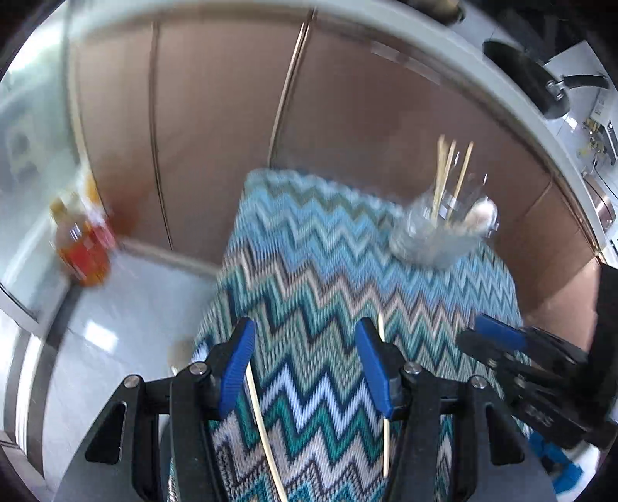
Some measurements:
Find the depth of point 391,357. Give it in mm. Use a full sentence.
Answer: The z-distance from the camera to point 391,357 is 84 mm.
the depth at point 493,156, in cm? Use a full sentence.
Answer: Seen from the camera, point 493,156 lies at a depth of 30.1 cm.
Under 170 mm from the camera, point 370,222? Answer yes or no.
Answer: No.
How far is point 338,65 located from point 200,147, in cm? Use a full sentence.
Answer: The distance of point 338,65 from point 200,147 is about 28.5 cm.
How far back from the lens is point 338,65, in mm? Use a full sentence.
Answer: The distance from the camera to point 338,65 is 249 mm.
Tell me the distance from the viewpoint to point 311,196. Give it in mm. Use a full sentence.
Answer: Point 311,196 has a depth from the camera of 379 mm.
